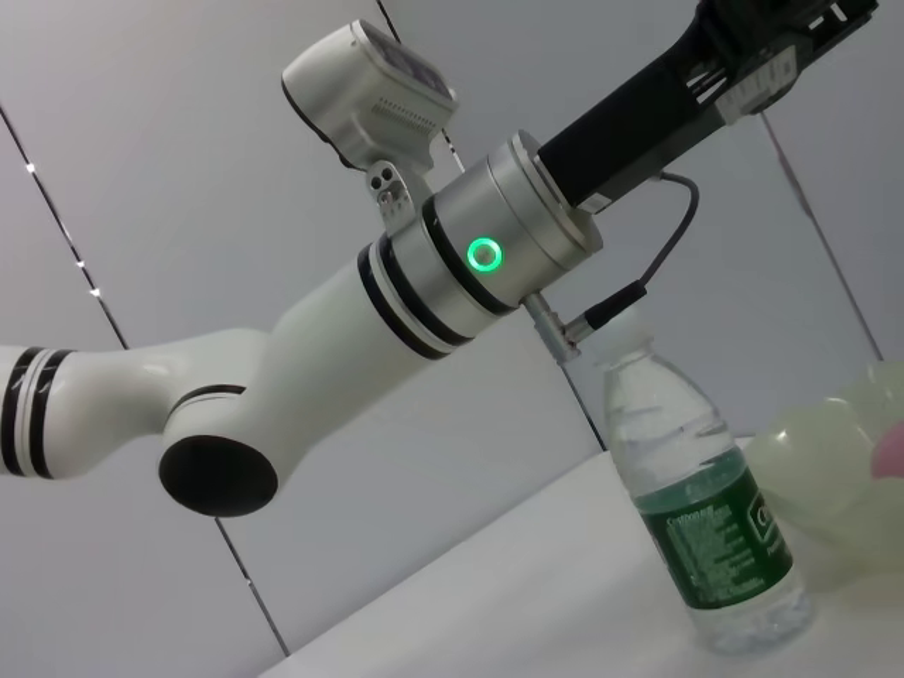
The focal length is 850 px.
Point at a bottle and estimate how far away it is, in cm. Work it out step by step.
Position in the image: (688, 480)
Edges: (610, 324), (771, 646)
Apparent size = sqrt((771 - 610)^2 + (646 - 324)^2) = 360 px
Real size ≈ 17.2 cm
Distance = focal length * real size / apparent size = 850 * 17.2 / 360 = 40.6 cm
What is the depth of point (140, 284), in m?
0.814
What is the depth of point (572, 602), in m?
0.592
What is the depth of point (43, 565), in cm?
75.0
